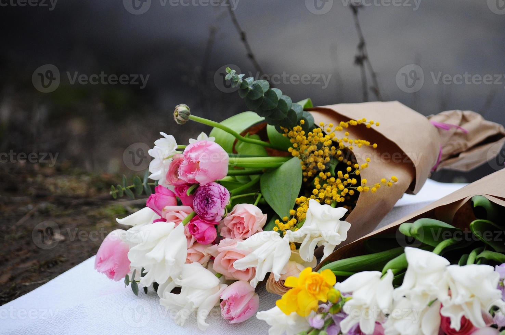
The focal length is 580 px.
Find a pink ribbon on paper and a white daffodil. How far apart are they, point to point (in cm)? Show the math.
Pink ribbon on paper: at (444, 128), depth ≈ 88.7 cm
White daffodil: at (194, 294), depth ≈ 59.5 cm
Gap in the image plane ≈ 39.9 cm
Depth gap = 88.7 - 59.5 = 29.2 cm
Total distance = sqrt(gap in the image plane^2 + depth gap^2) = sqrt(39.9^2 + 29.2^2) = 49.4 cm
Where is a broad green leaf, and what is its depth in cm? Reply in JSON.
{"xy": [282, 186], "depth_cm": 68.2}
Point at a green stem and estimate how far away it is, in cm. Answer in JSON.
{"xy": [229, 131], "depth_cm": 70.2}
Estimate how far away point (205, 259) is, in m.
0.64
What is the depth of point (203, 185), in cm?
63.7
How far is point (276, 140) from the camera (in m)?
0.75
